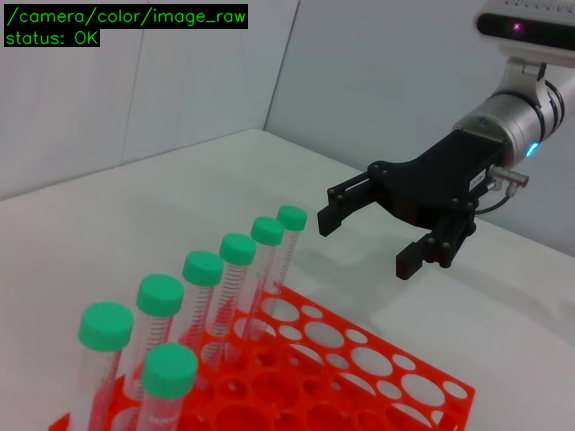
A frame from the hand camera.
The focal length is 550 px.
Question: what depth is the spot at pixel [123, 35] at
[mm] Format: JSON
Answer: {"estimate_mm": 549}

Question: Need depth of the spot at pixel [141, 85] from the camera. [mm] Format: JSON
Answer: {"estimate_mm": 611}

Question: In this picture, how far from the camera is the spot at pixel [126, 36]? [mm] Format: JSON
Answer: {"estimate_mm": 554}

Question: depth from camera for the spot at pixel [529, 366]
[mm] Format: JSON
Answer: {"estimate_mm": 511}

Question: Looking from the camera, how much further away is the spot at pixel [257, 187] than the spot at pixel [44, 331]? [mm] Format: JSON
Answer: {"estimate_mm": 352}

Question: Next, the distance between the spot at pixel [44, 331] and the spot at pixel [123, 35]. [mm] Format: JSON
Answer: {"estimate_mm": 319}

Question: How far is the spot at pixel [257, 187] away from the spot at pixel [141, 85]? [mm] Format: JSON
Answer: {"estimate_mm": 192}

